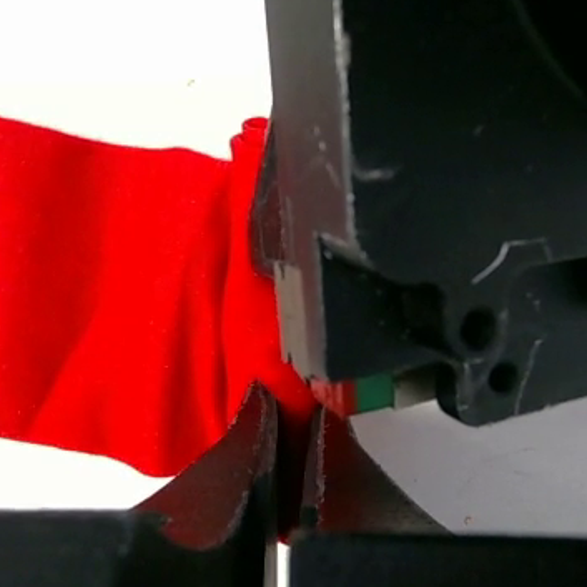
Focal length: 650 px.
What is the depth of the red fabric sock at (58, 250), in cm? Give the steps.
True size: about 7.8 cm
Opposite edges: (45, 443), (67, 135)
Apparent size = sqrt((67 - 45)^2 + (443 - 135)^2) = 309 px
Distance = focal length * true size / apparent size = 650 * 7.8 / 309 = 16.4 cm
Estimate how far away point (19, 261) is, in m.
0.162
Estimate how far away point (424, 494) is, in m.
0.159
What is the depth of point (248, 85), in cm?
16.4
